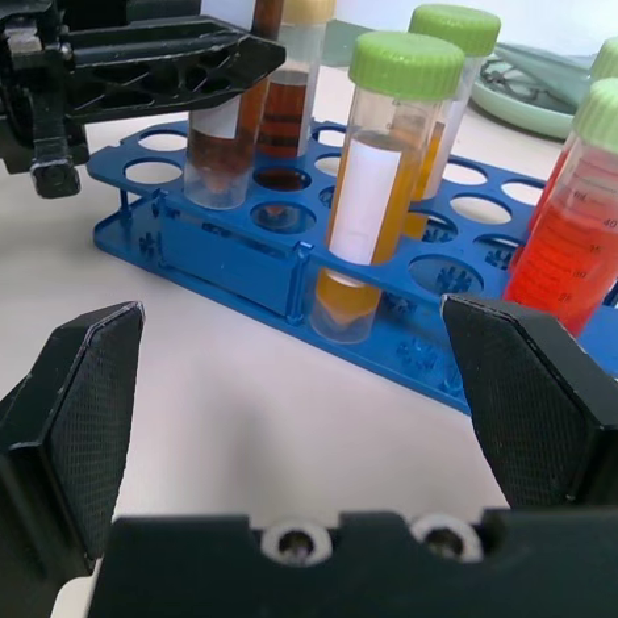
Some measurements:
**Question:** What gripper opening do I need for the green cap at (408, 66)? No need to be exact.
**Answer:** around 31 millimetres

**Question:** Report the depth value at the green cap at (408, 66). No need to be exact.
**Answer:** around 143 millimetres

